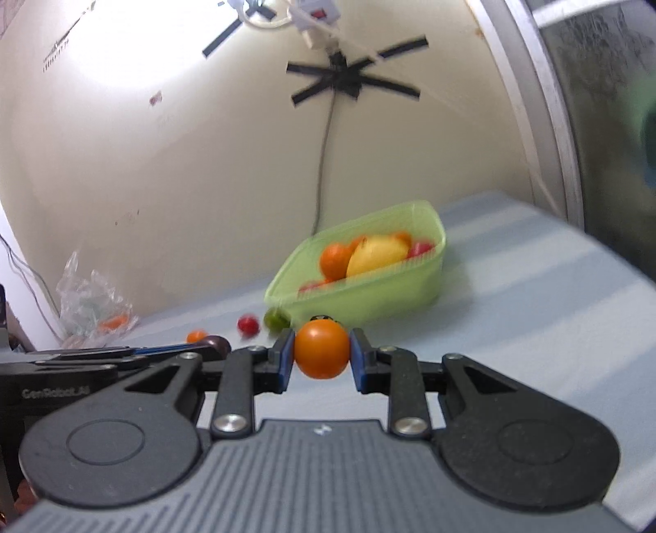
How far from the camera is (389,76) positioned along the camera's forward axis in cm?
40.5

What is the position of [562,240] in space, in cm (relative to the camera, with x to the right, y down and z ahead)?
(24.6, -2.3, 23.7)

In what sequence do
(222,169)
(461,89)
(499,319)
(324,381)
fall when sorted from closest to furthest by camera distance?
1. (499,319)
2. (324,381)
3. (461,89)
4. (222,169)

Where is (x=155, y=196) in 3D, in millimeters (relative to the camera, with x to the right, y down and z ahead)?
(-326, -133, 536)

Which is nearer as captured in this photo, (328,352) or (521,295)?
(328,352)

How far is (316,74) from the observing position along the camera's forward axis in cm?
41.3

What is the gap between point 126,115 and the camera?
18.43 inches

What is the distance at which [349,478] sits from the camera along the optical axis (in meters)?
0.042

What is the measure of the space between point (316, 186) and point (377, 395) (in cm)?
37.4

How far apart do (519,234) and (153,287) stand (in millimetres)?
701

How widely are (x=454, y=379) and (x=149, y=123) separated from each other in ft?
2.026

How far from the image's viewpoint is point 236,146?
48.1 centimetres

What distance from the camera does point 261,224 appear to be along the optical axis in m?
0.536

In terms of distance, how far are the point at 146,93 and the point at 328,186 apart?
39.9 centimetres

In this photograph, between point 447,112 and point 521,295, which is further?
point 447,112

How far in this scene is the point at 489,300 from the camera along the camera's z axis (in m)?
0.226

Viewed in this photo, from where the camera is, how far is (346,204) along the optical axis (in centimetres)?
50.3

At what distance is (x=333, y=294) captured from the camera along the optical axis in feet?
0.813

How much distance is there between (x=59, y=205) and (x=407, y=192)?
833 mm

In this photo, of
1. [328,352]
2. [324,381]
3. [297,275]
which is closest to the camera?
[328,352]

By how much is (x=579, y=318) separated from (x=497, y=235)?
17.4cm

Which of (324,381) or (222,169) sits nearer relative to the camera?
(324,381)

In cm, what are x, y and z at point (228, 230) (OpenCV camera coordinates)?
(-16.8, -6.1, 54.9)
